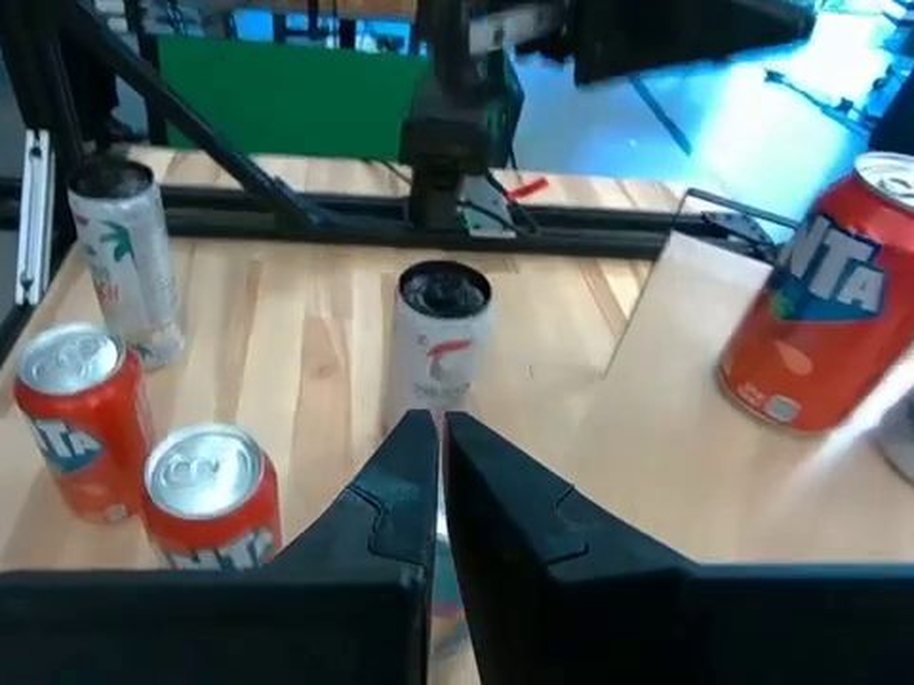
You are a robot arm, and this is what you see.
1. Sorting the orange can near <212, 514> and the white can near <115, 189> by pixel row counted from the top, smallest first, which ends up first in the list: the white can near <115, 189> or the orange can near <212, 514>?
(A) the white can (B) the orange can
A
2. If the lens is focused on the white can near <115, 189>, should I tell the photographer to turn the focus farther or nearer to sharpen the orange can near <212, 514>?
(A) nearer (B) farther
A
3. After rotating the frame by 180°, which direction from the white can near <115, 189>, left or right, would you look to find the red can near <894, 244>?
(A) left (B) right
A
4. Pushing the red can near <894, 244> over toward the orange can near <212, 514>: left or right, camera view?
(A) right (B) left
B
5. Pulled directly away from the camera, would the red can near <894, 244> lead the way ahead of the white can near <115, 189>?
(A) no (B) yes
A
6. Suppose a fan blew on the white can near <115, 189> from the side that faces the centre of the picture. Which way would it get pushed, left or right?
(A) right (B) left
B
